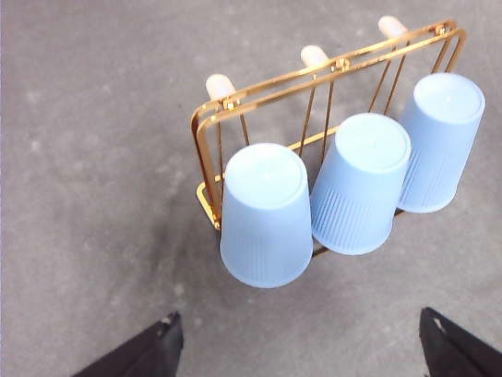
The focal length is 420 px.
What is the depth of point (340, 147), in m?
0.28
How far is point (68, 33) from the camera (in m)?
0.53
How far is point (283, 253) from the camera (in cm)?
30.4
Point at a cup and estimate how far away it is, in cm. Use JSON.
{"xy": [268, 244], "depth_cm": 29.2}
